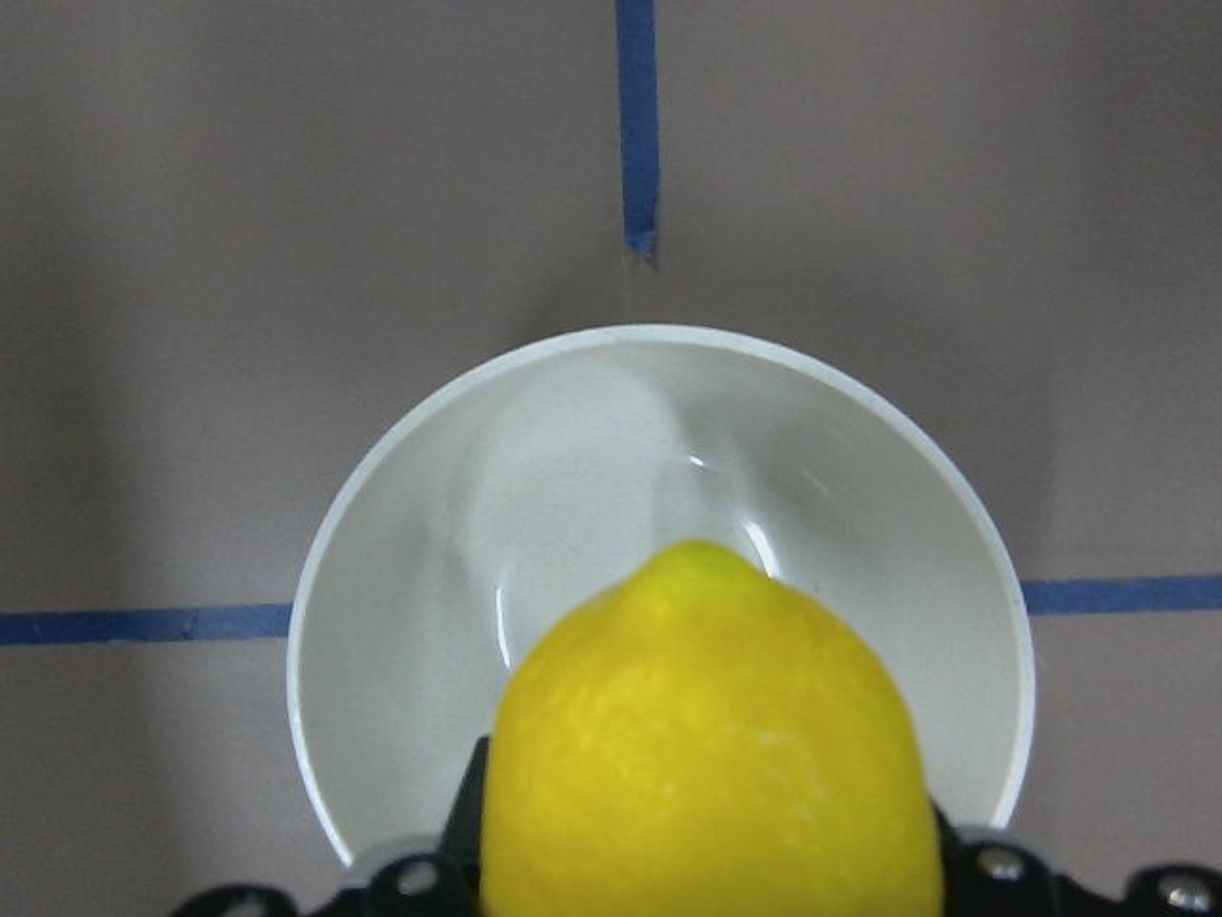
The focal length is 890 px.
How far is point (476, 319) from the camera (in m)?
0.241
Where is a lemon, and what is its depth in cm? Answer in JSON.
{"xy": [707, 753], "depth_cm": 9.7}
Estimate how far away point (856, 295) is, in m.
0.234
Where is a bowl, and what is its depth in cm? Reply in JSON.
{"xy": [587, 449], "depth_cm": 23.6}
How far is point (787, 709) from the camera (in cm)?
10.1
